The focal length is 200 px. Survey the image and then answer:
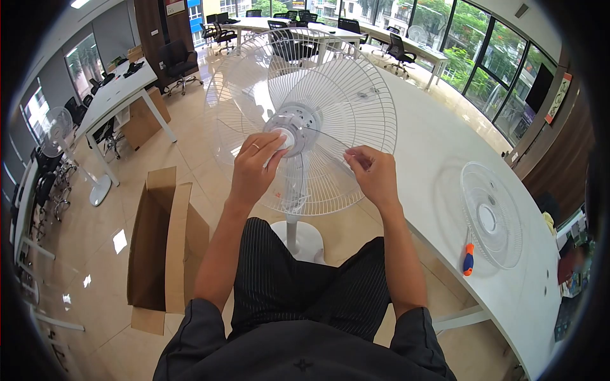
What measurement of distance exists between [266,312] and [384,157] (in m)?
0.489

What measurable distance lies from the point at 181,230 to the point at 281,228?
0.579 metres

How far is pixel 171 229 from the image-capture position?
70.6cm

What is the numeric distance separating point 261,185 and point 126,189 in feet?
7.295

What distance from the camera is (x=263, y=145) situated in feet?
1.016

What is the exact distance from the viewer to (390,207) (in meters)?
0.310

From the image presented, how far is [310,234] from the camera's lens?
1235mm

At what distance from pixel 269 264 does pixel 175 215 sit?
49.6 cm

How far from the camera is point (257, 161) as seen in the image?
293mm

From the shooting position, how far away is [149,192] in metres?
0.861

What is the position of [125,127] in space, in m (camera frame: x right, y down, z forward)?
(-2.313, -0.845, 1.637)

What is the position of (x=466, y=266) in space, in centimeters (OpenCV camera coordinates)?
(48.8, 22.1, 39.2)

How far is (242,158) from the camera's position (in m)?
0.296

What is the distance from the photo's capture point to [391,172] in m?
0.312

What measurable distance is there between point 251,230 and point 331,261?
725mm

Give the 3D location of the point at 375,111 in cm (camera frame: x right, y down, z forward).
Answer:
(14.9, -16.4, 35.6)

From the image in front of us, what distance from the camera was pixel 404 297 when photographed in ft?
0.979
